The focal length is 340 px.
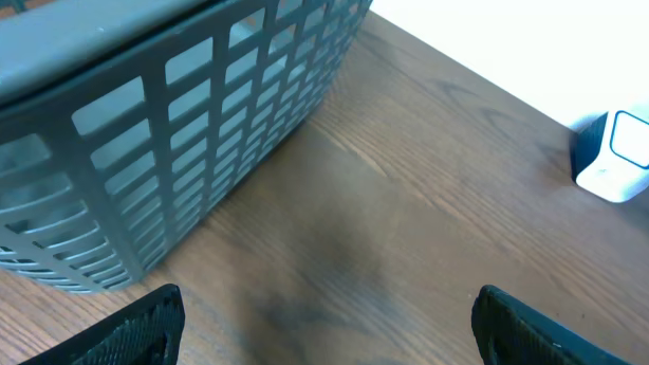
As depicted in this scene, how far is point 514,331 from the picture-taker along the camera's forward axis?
0.076 metres

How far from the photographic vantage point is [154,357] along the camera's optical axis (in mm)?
83

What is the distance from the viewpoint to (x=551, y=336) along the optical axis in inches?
2.58

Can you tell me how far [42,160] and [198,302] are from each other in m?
0.227

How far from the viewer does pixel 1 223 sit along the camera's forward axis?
127 mm

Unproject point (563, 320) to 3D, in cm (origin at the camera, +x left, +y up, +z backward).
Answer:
(-28.2, -16.2, -39.9)

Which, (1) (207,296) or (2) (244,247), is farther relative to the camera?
(2) (244,247)

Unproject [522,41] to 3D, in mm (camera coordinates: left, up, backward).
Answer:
(-322, 228, -550)

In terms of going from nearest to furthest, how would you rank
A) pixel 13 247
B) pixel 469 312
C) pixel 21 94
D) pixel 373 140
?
pixel 21 94 → pixel 13 247 → pixel 469 312 → pixel 373 140

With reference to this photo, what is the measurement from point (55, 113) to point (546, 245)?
1.718 ft

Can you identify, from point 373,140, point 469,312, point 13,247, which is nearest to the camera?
point 13,247

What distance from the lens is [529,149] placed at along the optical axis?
0.545m

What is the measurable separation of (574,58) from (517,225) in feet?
0.978

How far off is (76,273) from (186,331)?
4.50 inches

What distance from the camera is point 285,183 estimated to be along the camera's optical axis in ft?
1.283

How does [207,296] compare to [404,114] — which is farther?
[404,114]

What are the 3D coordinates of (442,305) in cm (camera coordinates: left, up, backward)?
(-12.6, -13.1, -36.6)

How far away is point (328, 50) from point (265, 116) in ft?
0.272

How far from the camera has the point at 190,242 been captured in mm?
328

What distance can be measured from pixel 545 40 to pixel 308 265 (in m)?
0.513

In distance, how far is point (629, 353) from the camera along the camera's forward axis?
1.312ft

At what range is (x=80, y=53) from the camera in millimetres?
74

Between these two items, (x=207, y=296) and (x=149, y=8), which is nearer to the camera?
(x=149, y=8)
